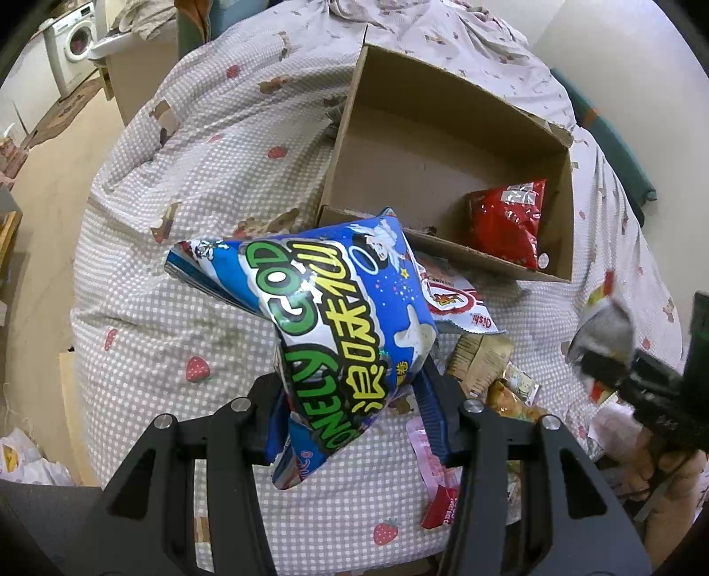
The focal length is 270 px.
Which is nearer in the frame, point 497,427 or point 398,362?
point 497,427

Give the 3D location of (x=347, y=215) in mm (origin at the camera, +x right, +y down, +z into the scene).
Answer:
(-6, -49, 191)

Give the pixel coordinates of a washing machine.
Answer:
(76,39)

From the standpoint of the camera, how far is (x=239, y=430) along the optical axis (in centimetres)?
6.3

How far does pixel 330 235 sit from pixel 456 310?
5.42 inches

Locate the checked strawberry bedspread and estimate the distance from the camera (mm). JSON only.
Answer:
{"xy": [148, 303], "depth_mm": 184}

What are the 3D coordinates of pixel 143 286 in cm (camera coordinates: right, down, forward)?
(-19.4, 0.2, 19.4)

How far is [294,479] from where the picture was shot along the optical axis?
3.36 inches

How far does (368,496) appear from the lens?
17.8 cm

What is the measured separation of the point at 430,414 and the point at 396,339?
2.8 cm

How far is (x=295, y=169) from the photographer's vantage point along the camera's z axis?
0.929 feet

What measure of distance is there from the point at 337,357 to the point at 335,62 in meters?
0.485

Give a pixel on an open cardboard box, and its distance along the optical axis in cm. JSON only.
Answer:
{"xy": [439, 120], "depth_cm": 28.9}

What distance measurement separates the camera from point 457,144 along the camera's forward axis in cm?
31.5

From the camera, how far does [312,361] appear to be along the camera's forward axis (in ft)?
0.232

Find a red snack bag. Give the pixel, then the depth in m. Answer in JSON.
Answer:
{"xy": [509, 225], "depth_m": 0.242}

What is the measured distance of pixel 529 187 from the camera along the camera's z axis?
0.234 m

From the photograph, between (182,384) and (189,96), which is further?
(189,96)

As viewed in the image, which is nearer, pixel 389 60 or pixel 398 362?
pixel 398 362

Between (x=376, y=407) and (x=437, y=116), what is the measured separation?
0.331 meters

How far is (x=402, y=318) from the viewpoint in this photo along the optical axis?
8.9cm
